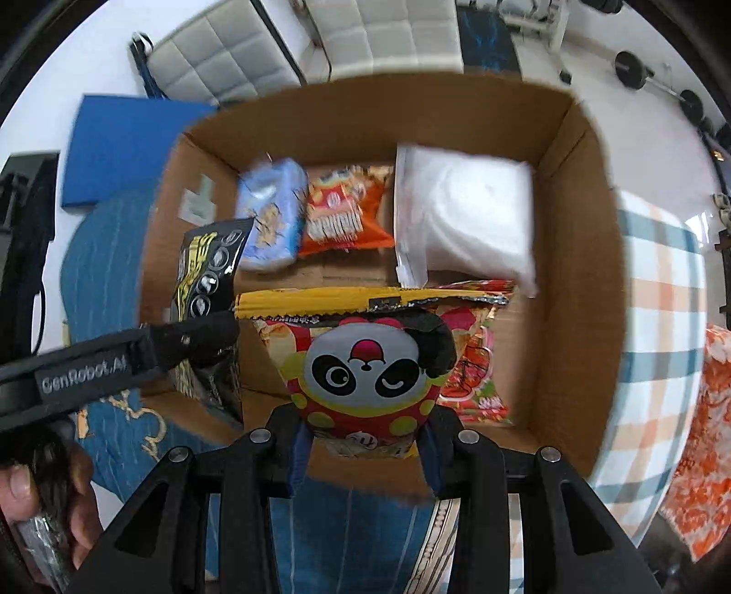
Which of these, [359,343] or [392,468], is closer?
[359,343]

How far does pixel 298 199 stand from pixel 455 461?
225mm

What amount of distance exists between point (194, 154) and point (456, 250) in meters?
0.259

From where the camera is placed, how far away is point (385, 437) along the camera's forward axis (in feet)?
0.296

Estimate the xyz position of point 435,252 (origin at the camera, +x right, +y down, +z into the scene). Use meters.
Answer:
(0.049, -0.039, 0.184)

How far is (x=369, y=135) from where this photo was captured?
8.09 inches

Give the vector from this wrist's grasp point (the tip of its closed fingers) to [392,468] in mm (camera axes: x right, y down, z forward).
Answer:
(16, 56, 16)

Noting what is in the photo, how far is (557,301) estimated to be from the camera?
0.597 ft

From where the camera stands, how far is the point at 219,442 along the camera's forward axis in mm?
153

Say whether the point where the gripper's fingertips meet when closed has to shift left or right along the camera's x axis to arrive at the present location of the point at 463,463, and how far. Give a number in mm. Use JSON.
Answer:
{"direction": "right", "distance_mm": 27}

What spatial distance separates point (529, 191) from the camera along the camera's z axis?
165mm

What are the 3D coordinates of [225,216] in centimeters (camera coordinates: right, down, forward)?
(-15.3, -10.4, 27.2)

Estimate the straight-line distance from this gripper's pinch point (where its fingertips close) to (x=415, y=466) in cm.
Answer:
6.5

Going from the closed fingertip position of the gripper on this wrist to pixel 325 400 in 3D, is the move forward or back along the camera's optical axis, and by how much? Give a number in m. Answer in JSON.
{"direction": "back", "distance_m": 0.050}

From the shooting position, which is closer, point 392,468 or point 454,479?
point 454,479

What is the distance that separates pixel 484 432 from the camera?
0.194 m

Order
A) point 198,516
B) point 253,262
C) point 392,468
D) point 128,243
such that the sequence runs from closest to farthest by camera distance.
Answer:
point 198,516, point 392,468, point 253,262, point 128,243

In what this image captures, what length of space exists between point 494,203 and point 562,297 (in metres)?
0.090

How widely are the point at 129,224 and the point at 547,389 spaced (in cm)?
59.9

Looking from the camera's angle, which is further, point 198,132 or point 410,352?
point 198,132

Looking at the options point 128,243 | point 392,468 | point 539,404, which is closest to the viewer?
point 392,468

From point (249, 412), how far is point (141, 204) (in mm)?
393

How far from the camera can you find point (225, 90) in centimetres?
57.2

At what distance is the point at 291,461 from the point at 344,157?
0.255m

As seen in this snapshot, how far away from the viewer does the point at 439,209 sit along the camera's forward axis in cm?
17.2

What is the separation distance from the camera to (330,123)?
193 millimetres

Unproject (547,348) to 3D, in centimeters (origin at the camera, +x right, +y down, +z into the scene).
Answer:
(15.1, 3.1, 19.4)
